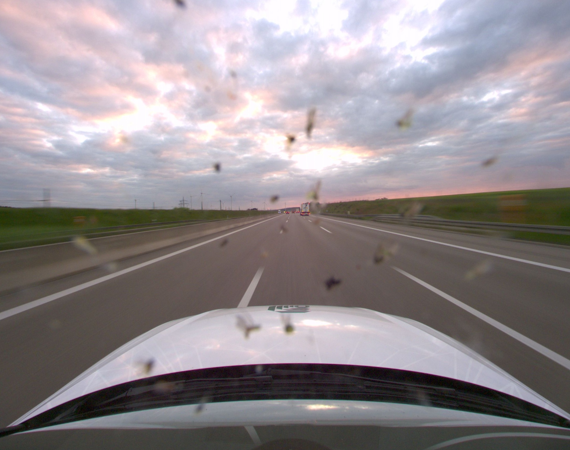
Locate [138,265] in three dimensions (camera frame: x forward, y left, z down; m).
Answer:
(7.65, 4.33, 1.17)

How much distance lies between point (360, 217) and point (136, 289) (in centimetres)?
3827

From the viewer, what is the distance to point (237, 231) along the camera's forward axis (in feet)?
65.7

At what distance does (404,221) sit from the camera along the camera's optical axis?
27.4 meters

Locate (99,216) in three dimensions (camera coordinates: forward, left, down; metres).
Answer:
(38.79, 28.31, -1.38)

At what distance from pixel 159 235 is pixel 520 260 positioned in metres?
12.8

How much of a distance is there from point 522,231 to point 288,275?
1280cm

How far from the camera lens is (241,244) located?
1207 centimetres

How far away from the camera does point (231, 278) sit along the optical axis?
5.86 m

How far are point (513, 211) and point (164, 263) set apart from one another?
20.1m

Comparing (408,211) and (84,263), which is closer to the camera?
(84,263)

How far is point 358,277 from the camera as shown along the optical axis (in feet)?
18.8

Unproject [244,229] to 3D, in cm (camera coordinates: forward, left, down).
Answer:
(2211, 346, 36)

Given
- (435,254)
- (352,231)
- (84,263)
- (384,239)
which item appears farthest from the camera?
(352,231)

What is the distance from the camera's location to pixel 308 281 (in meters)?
5.48

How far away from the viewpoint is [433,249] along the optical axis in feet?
30.7

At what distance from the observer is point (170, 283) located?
5576mm

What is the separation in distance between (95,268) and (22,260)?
179 cm

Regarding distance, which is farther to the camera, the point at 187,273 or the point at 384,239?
the point at 384,239

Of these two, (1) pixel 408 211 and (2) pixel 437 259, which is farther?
(1) pixel 408 211

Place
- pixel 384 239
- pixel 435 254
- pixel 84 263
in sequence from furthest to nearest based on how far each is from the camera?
pixel 384 239 → pixel 435 254 → pixel 84 263

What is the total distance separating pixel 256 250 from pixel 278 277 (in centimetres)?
433

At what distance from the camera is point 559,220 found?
1211 centimetres
